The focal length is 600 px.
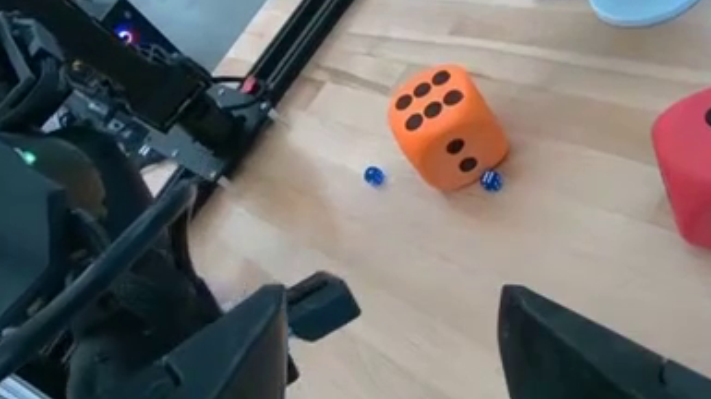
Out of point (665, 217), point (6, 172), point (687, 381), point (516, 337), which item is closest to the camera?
point (687, 381)

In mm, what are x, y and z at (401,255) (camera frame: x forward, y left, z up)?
(552, -42, -52)

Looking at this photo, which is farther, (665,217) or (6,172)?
(665,217)

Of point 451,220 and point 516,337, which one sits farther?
point 451,220

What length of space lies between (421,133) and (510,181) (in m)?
0.09

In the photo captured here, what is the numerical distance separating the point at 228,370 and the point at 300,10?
2.722 feet

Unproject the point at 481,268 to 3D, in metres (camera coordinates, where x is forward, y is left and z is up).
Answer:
(0.501, -0.104, -0.058)

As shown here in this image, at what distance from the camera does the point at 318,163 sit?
68.4cm

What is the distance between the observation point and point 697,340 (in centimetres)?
38.8

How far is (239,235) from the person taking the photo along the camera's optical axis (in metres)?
0.69

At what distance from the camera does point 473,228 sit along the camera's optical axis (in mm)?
527

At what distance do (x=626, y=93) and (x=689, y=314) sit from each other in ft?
0.67

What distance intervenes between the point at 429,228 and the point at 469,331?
0.364ft

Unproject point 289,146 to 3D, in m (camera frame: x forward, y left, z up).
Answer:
(0.731, 0.081, 0.064)

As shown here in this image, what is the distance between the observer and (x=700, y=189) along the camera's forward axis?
36.2 cm

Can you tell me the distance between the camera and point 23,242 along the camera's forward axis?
0.622ft

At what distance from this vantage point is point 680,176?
0.37 meters

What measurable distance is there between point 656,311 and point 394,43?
44.1 cm

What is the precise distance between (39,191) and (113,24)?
2601 millimetres

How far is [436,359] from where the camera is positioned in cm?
48.0

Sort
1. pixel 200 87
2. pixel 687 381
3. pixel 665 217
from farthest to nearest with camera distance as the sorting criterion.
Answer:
1. pixel 200 87
2. pixel 665 217
3. pixel 687 381

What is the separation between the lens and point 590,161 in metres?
0.50
